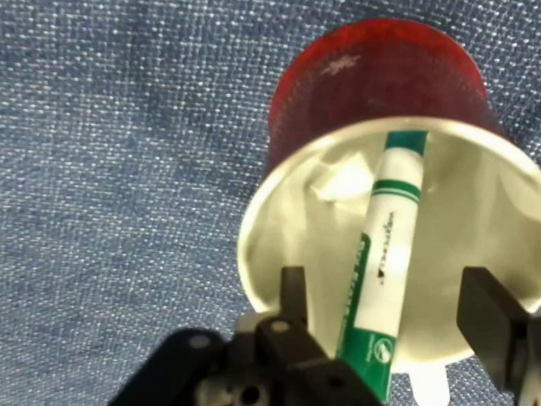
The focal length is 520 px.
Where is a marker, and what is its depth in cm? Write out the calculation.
Pixel: (391, 245)
Opposite edges: (358, 258), (408, 267)
Apparent size = √((408 - 358)² + (267 - 258)²) = 51 px
Physical size ≈ 1.6 cm
Distance = focal length · physical size / apparent size = 520 · 1.6 / 51 = 16.3 cm
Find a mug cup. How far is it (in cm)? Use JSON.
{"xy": [375, 84], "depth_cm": 15.3}
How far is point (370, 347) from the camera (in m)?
0.14
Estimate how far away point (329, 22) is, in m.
0.19
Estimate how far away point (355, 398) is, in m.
0.09
